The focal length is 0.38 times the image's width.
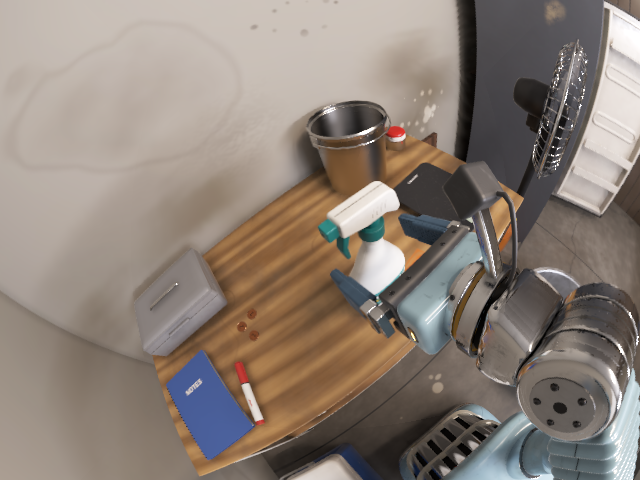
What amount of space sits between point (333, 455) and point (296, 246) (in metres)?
0.772

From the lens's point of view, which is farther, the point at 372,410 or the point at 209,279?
the point at 372,410

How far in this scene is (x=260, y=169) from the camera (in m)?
0.612

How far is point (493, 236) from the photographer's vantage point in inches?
4.49

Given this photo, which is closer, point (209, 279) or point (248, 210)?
point (209, 279)

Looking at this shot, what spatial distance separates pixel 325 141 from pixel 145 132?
15.32 inches

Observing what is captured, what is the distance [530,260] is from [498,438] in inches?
44.15

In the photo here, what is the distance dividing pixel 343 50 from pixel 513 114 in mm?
816

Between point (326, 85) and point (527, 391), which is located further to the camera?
point (326, 85)

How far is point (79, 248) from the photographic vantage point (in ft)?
1.268

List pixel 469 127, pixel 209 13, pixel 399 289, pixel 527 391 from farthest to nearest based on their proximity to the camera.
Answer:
pixel 469 127
pixel 209 13
pixel 399 289
pixel 527 391

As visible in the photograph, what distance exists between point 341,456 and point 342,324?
667 millimetres

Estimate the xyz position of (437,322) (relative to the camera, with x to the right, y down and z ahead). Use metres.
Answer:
(0.078, 0.055, 0.141)

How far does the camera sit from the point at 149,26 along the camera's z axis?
9.56 inches

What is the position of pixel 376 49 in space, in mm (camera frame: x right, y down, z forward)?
(171, -577, 558)

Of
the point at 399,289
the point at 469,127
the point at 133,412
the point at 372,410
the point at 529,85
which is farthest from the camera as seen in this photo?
the point at 469,127

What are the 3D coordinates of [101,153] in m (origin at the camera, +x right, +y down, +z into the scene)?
(-0.454, -0.180, 0.332)

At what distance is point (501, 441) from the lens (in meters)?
0.348

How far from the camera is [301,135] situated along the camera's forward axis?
2.036 ft

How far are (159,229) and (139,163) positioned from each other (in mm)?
184

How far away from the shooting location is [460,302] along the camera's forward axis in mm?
132

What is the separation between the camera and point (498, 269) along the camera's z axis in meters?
0.116

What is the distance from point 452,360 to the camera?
3.066ft
